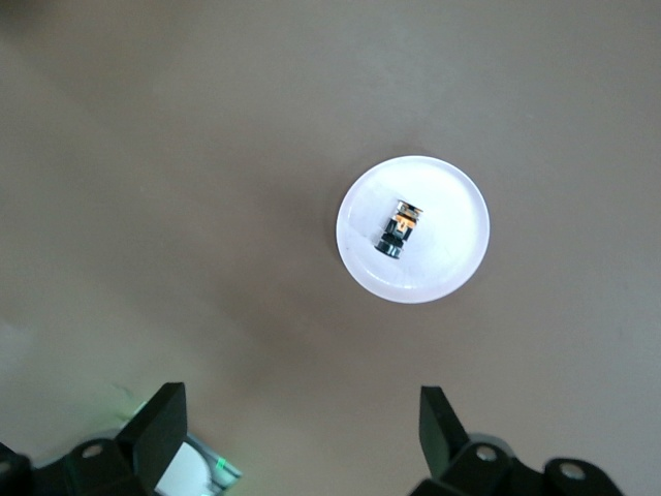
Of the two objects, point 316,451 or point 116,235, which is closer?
point 116,235

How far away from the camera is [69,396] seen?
2.096 feet

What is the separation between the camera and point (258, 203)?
0.519 meters

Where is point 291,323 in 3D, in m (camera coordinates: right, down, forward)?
(-0.058, 0.104, 0.562)

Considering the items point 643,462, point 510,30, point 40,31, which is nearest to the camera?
point 510,30

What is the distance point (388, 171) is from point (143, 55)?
331mm

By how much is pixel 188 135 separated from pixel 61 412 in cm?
51.0

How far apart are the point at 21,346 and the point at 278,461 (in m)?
0.443

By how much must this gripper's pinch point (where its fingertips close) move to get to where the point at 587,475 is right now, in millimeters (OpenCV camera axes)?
(71, -6, -71)

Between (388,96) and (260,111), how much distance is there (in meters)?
0.155

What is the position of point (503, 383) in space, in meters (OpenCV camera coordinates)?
(0.238, 0.187, 0.555)

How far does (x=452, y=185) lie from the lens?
483 mm

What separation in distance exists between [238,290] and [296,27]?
0.341 m

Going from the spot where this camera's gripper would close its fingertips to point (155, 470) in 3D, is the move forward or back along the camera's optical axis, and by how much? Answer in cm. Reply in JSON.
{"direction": "back", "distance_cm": 4.0}

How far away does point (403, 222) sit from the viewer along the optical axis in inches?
18.51

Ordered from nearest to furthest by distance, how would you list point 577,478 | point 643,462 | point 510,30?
point 577,478, point 510,30, point 643,462

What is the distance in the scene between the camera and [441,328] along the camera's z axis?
0.541m

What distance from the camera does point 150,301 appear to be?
1.890 ft

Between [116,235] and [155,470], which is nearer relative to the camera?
[155,470]

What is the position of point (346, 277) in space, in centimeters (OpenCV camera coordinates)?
(1.8, 3.7, 53.5)

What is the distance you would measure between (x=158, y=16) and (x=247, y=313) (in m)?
0.389

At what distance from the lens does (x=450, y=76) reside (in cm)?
45.5

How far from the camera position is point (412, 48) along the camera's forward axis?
451mm

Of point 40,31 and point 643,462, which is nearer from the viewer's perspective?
point 40,31

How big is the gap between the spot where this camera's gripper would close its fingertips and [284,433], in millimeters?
508

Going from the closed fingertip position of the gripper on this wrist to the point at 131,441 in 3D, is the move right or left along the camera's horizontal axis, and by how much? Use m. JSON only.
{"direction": "left", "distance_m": 0.047}

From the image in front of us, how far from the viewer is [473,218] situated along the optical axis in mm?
490
